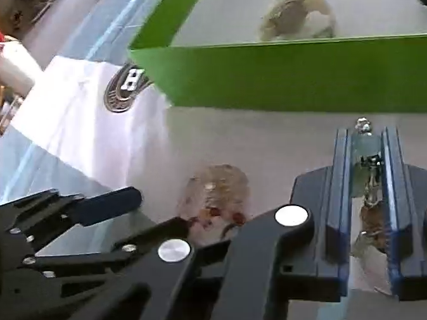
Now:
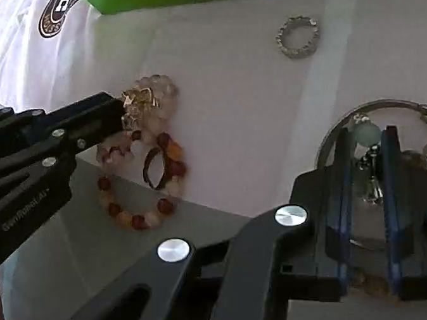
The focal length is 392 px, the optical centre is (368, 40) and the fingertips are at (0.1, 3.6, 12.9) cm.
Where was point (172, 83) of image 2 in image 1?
[242, 172]
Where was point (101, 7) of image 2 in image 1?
[174, 100]
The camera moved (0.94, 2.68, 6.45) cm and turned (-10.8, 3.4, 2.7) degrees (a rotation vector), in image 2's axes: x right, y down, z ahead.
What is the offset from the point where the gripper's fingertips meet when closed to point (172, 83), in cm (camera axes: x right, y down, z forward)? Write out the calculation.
Match in image 1: (242, 172)
Lens distortion: too large to triangulate
Depth ~ 19.3 cm
Right of the camera ~ -10.7 cm
Down from the camera ~ 2.3 cm
From the fingertips = (right, down, depth) - fingertips = (-10.7, 2.3, 19.3) - (0.1, 3.6, 12.9) = (-10.8, -1.3, 6.4) cm
Between the fingers? no
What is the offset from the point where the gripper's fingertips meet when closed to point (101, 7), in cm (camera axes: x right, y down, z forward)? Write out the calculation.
Match in image 1: (174, 100)
Lens distortion: too large to triangulate
Depth ~ 23.5 cm
Right of the camera ~ -19.4 cm
Down from the camera ~ -2.4 cm
From the fingertips = (right, down, depth) - fingertips = (-19.4, -2.4, 23.5) - (0.1, 3.6, 12.9) = (-19.5, -6.0, 10.6) cm
Between the fingers? no
